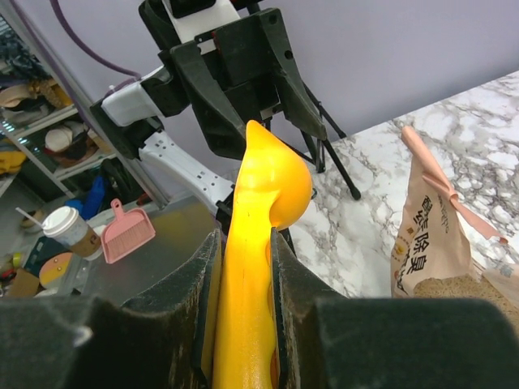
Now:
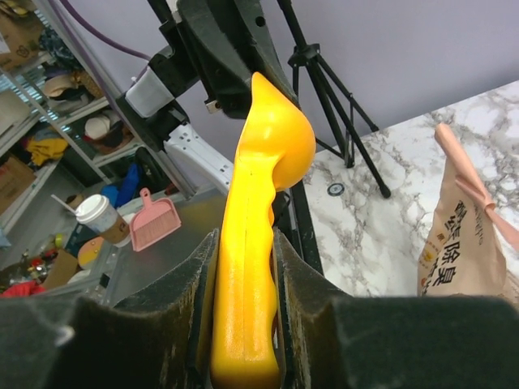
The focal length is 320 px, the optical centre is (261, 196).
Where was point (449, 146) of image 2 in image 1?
[415, 146]
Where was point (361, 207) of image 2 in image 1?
[333, 209]
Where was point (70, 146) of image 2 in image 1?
[28, 159]
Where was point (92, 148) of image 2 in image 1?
[53, 161]
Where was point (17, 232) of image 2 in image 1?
out of view
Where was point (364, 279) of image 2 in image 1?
[340, 277]
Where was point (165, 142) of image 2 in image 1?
[140, 149]
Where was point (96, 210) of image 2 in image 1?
[65, 222]
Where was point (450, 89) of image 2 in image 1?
[409, 98]
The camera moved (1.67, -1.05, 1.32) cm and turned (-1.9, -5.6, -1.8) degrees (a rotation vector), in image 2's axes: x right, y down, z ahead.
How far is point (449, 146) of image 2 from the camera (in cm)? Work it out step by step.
In image 1: (415, 146)
Lens distortion: small
Corrected for the turn = (415, 146) rotated by (1.9, 5.6, 1.8) degrees = (458, 138)
Disparity in x = 458 - 449 = 9 px, too small to triangulate
Depth ≈ 29.4 cm
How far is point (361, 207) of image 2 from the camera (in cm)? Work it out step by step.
In image 1: (333, 209)
Lens distortion: small
Corrected for the turn = (333, 209) rotated by (1.9, 5.6, 1.8) degrees = (366, 201)
Disparity in y = 201 - 207 = -6 px, too small to triangulate
Depth ≈ 66.3 cm
